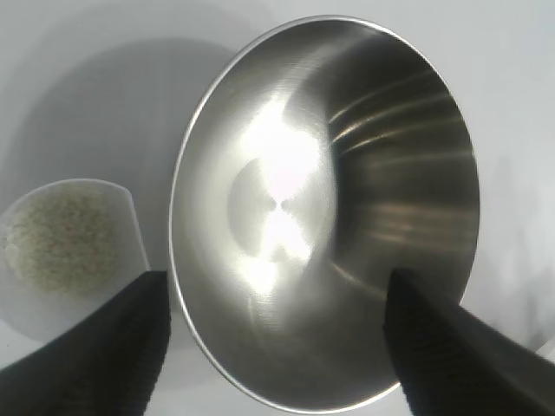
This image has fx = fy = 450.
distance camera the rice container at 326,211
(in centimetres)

31.8 centimetres

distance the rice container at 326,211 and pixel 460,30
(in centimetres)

19.8 centimetres

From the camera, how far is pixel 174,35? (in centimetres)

27.9 centimetres

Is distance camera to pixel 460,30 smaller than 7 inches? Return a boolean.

false

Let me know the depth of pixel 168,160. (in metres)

0.280 metres

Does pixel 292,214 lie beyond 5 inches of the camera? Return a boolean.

true

